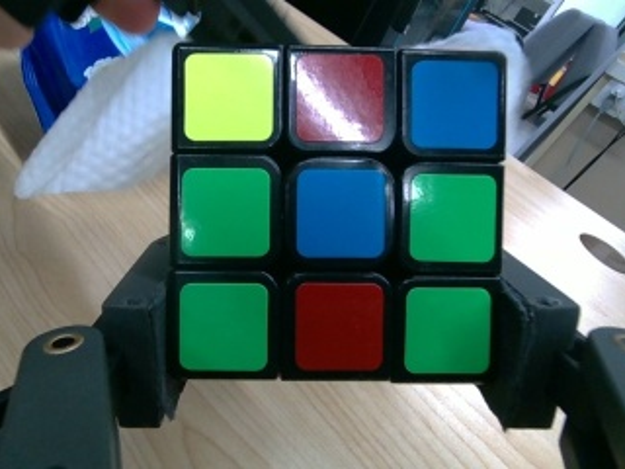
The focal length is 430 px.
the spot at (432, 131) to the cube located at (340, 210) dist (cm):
2.1
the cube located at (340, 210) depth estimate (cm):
7.6
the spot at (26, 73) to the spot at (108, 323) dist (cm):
19.3
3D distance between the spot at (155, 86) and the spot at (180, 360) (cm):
8.9
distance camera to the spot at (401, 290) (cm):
7.8
